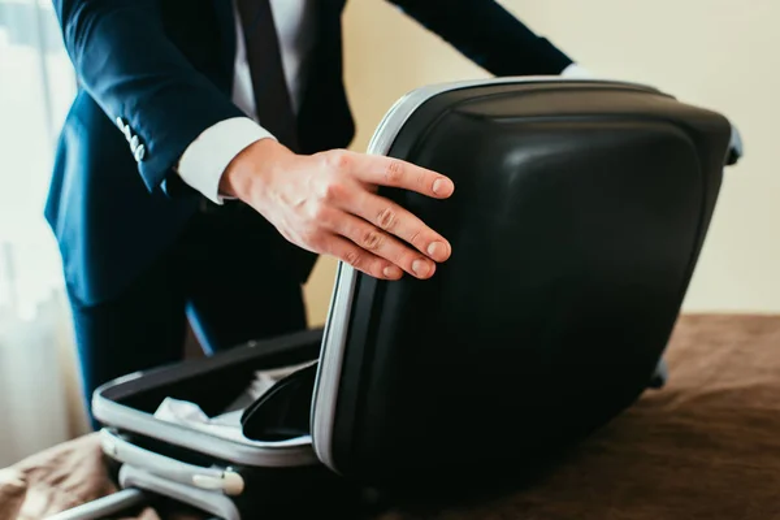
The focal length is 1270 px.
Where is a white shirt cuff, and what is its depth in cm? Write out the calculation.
Location: (217, 154)
Opposite edges: (187, 183), (251, 120)
Span in the image = √((251 − 187)² + (183 − 120)²) = 90 px
Actual span ≈ 7.8 cm
Distance = focal length × actual span / span in the image = 1270 × 7.8 / 90 = 110.1 cm
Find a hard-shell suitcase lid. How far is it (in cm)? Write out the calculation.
Location: (518, 276)
Opposite edges: (358, 475), (662, 92)
Span in the image = √((662 − 358)² + (475 − 92)²) = 489 px
Actual span ≈ 41.5 cm
Distance = focal length × actual span / span in the image = 1270 × 41.5 / 489 = 107.8 cm
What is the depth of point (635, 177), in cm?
112.5
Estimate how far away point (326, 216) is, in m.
1.006
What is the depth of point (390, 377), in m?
1.037
